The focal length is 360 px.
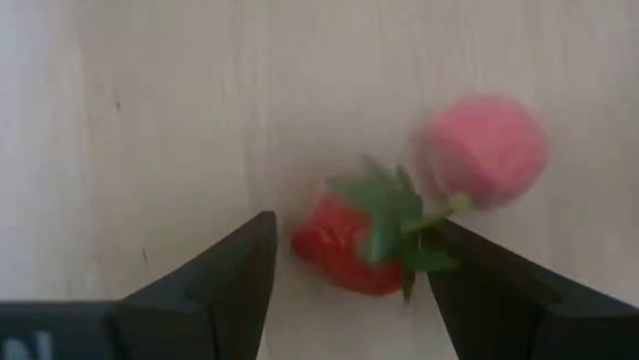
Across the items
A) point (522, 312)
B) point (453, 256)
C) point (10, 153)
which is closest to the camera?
point (522, 312)

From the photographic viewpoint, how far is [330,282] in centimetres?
10.4

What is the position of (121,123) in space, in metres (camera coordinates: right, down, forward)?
(-0.061, -0.017, 0.111)

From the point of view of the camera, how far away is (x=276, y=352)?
4.45 inches

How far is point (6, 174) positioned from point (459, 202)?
0.138 m

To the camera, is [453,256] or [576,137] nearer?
[453,256]

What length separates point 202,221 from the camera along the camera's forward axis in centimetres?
11.2

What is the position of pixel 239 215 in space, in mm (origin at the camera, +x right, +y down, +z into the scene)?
(-25, 11, 113)

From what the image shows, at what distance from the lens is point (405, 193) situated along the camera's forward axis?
0.324ft

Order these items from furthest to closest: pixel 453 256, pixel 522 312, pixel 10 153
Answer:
pixel 10 153
pixel 453 256
pixel 522 312

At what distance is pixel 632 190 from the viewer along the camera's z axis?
0.118m

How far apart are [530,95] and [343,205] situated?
7.3 centimetres

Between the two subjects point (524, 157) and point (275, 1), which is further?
point (275, 1)

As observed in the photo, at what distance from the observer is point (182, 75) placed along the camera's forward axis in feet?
0.367

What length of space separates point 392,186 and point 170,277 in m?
0.062

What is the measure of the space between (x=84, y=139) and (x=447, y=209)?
0.113 metres

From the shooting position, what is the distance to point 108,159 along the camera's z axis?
0.111 meters

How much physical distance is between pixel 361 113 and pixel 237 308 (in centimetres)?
7.0

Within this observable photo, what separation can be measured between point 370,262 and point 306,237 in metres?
0.021

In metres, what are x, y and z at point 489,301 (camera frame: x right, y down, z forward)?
(0.035, 0.025, 0.074)

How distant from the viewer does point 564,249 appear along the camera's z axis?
11.7 cm

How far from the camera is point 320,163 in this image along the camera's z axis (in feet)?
0.373

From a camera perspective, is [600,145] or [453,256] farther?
[600,145]
